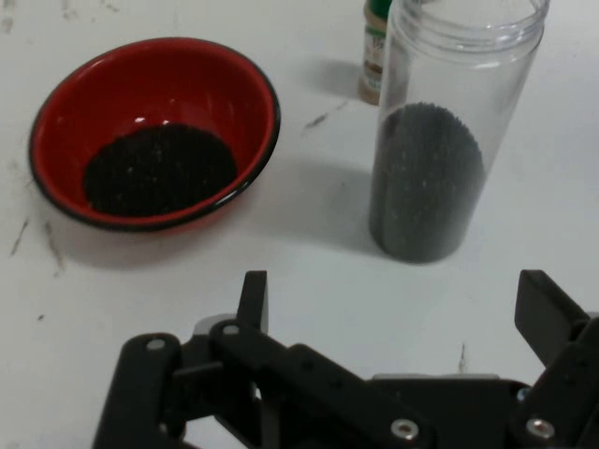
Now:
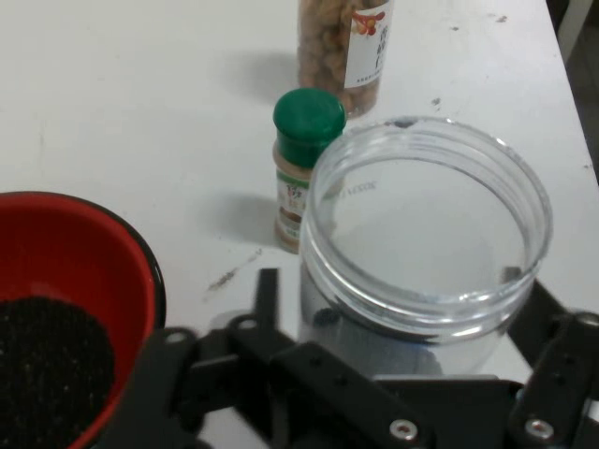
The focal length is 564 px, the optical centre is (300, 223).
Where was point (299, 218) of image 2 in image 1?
[380, 69]
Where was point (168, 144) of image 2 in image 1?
[273, 21]
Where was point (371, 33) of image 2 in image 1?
out of view
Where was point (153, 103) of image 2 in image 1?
out of view
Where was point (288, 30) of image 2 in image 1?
out of view
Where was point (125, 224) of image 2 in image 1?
[249, 61]
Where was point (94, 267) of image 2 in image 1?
[223, 99]
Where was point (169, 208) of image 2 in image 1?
[274, 69]
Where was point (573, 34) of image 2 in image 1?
out of view
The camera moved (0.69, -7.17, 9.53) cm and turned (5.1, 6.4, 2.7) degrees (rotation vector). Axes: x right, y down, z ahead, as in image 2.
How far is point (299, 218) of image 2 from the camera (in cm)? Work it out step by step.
In image 1: (380, 69)
Lens distortion: small
Without the rotation = (380, 69) rotated by (-5.1, -6.4, -2.7) degrees = (310, 121)
Disparity in y = 121 - 218 = -97 px
Pixels from centre = 121 - 223 = -102 px
Depth = (focal length × move down - pixels from centre × move ahead) / disparity = (564 × (-7.17) - (-102) × 9.53) / (-97) = (-4043.88 - (-972.06)) / (-97) = -3071.82 / (-97) = 31.7 cm
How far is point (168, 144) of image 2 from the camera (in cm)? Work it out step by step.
In image 1: (273, 21)
Lens distortion: small
Without the rotation = (273, 21) rotated by (-5.1, -6.4, -2.7) degrees = (203, 77)
Disparity in y = 77 - 144 = -67 px
Pixels from centre = 77 - 223 = -146 px
Depth = (focal length × move down - pixels from centre × move ahead) / disparity = (564 × (-7.17) - (-146) × 9.53) / (-67) = (-4043.88 - (-1391.38)) / (-67) = -2652.5 / (-67) = 39.6 cm
